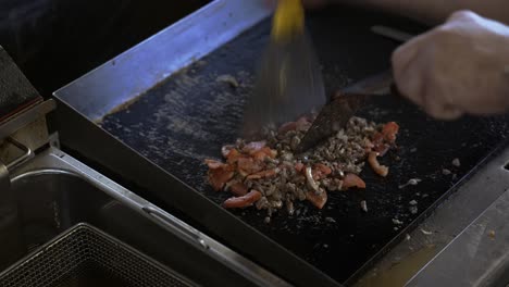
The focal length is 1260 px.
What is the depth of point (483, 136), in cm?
175.5
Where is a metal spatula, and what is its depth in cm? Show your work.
Location: (347, 108)
Edge pixels: (296, 149), (392, 73)
Span in the image = √((392 - 296)² + (149 - 73)²) = 122 px
Actual span ≈ 16.2 cm
Distance from the camera = focal length × actual span / span in the image = 1260 × 16.2 / 122 = 167.3 cm
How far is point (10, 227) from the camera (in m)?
1.543
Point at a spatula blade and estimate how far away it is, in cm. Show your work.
Location: (285, 85)
Edge pixels: (248, 137), (310, 42)
Span in the image = √((310 - 248)² + (137 - 42)²) = 113 px
Actual span ≈ 15.7 cm
Distance from the camera = focal length × actual span / span in the image = 1260 × 15.7 / 113 = 175.1 cm
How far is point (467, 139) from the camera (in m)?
1.751
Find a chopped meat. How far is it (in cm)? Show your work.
Location: (299, 171)
Edge pixels: (212, 184), (393, 145)
Span in the image = √((393 - 212)² + (184 - 145)²) = 185 px
Actual span ≈ 24.5 cm
Distance from the camera = focal length × actual span / span in the image = 1260 × 24.5 / 185 = 166.9 cm
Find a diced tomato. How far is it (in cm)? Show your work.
Location: (243, 200)
Edge pixels: (223, 206), (261, 195)
Span in the image = √((261 - 223)² + (206 - 195)²) = 40 px
Actual span ≈ 5.1 cm
Distance from the camera = focal length × actual span / span in the image = 1260 × 5.1 / 40 = 160.7 cm
